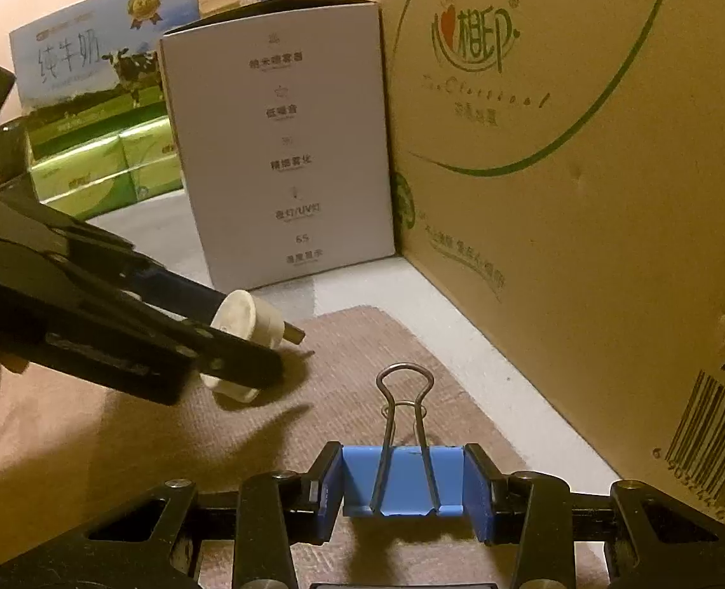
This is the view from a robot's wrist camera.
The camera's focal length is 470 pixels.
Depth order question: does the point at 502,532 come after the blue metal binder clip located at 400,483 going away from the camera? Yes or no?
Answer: no
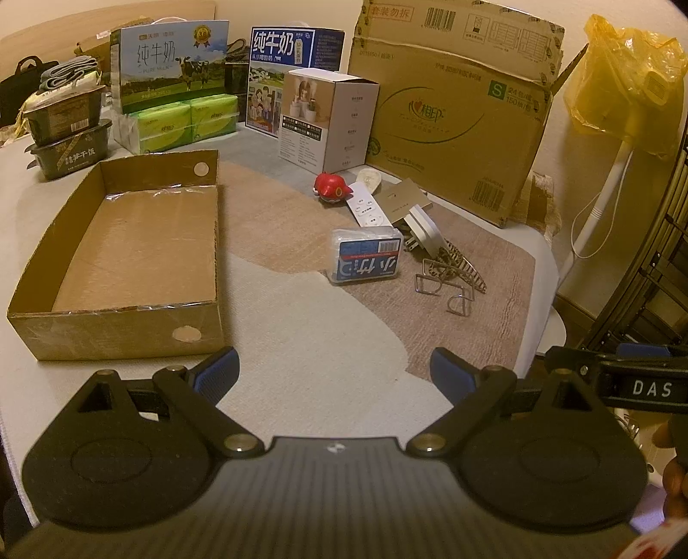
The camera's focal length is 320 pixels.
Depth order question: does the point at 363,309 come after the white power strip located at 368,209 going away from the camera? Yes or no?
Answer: no
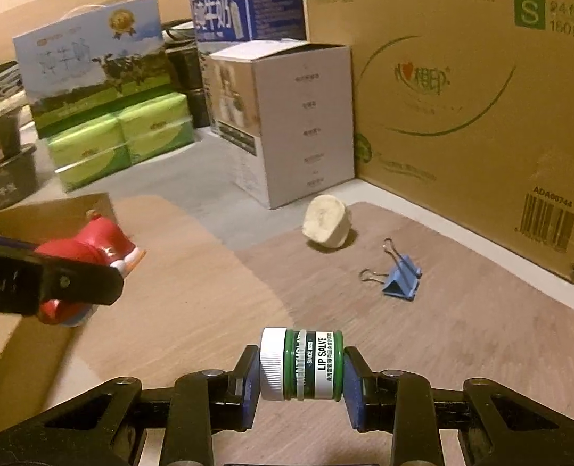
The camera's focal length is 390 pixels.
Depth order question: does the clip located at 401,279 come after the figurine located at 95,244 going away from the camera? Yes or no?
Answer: yes
